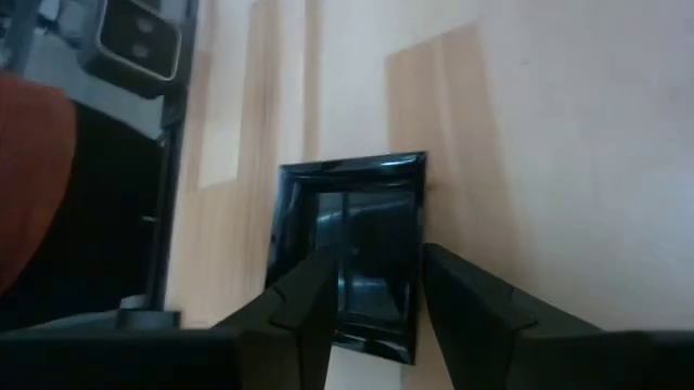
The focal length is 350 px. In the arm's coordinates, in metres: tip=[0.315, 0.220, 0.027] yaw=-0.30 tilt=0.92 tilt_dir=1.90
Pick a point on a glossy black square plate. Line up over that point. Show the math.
Glossy black square plate: at (350, 200)
Going straight down, the gripper lands at: (402, 260)
Error right in the image: about -0.016 m
Error up in the image: about 0.022 m
Image right, in the arm's axes = (cos(yaw), sin(yaw)) = (cos(-0.30), sin(-0.30)) = (0.955, -0.296)
Image up, in the arm's axes = (-sin(yaw), cos(yaw)) = (0.296, 0.955)
Move = error right * image right + error up * image up = -0.016 * (0.955, -0.296) + 0.022 * (0.296, 0.955) = (-0.009, 0.026) m
Target = tip + move = (0.315, 0.220) + (-0.009, 0.026) = (0.306, 0.246) m
Distance to move = sqrt((-0.009)^2 + 0.026^2) = 0.028 m
Lined up before the move (within 0.02 m)? 0.028 >= 0.02, so no
